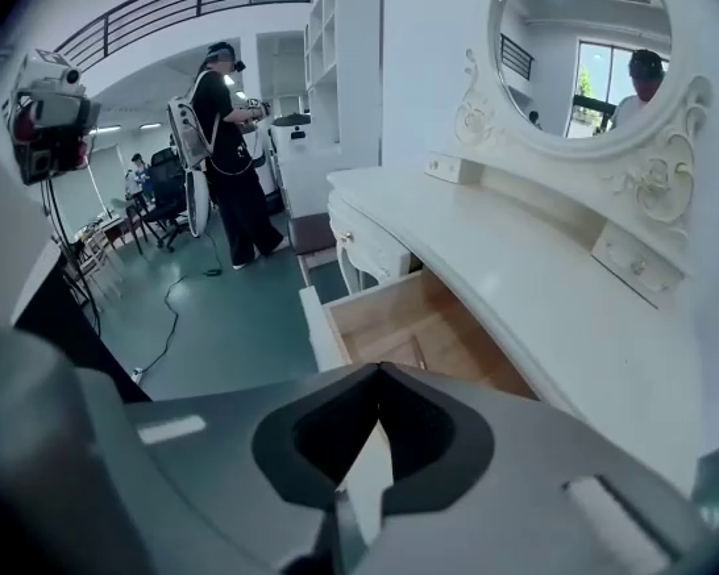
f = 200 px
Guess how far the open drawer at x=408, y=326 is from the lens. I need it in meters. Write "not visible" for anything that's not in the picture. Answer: ~0.34 meters.
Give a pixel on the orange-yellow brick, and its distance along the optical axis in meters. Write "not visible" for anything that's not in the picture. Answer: not visible
